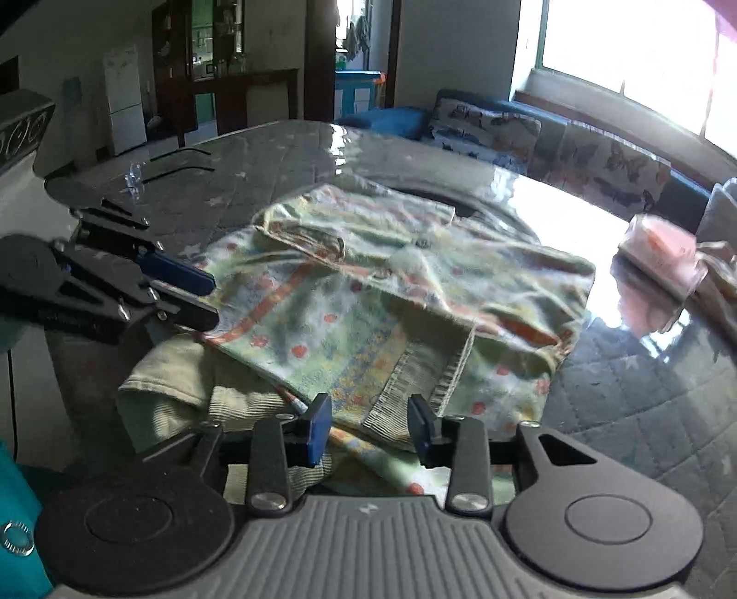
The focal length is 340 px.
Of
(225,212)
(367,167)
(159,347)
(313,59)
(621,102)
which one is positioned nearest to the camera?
(159,347)

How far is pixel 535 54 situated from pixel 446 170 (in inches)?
91.54

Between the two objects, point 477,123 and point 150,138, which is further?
point 150,138

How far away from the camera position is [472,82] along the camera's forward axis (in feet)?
5.318

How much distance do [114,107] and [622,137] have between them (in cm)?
511.5

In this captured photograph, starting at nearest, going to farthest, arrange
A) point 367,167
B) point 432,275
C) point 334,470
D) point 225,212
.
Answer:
point 334,470, point 432,275, point 225,212, point 367,167

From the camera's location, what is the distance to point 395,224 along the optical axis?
35.8 cm

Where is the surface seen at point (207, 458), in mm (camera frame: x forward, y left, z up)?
(70, 38, -33)

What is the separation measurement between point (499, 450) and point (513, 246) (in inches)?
11.65

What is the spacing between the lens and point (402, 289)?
0.267 metres

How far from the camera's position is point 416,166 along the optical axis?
0.512 m

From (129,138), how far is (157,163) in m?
4.276

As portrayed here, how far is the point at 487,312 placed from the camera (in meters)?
0.256

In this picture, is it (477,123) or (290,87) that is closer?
(477,123)

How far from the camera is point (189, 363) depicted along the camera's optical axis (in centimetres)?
18.0

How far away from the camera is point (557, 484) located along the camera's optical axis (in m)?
0.057

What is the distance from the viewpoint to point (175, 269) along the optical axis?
194mm

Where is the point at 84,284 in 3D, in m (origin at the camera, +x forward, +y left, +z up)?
(0.120, 0.135, 0.017)

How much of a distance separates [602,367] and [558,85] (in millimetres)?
2521

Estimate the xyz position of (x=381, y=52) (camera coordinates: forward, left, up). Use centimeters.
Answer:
(312.1, -15.6, 314.8)

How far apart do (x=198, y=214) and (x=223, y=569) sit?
40.5 centimetres

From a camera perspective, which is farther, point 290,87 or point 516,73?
point 290,87

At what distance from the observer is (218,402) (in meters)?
0.163
